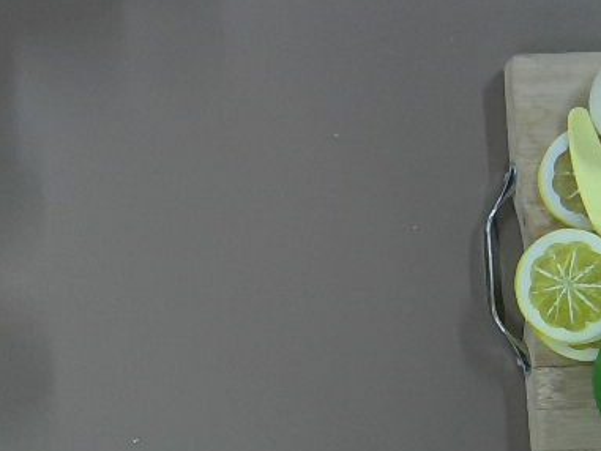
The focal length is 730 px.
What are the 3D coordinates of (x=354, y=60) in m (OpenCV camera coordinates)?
(0.031, -0.097, 0.436)

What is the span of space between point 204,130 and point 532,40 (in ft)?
0.654

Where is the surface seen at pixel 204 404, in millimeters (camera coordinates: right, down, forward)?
(-54, 101, 407)

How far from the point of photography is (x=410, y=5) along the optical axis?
441mm

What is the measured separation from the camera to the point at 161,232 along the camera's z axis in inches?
16.54

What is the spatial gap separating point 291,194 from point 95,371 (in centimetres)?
15.0

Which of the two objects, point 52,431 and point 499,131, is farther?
point 499,131

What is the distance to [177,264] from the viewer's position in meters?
0.418

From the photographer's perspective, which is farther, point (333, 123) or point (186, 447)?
point (333, 123)

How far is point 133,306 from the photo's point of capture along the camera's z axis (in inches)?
16.30

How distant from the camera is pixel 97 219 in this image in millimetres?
420

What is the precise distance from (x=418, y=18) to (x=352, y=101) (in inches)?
2.52

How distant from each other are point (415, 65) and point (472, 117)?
1.77 inches

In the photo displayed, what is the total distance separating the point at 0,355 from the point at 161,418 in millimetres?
99

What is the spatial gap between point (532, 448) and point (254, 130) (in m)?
0.236

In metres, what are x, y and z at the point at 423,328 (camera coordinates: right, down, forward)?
(0.069, 0.058, 0.415)

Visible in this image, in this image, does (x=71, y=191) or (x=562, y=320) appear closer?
(x=562, y=320)

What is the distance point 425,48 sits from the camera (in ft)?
1.435

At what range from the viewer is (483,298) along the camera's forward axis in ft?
1.371

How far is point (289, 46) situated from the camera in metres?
0.436

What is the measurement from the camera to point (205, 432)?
405mm
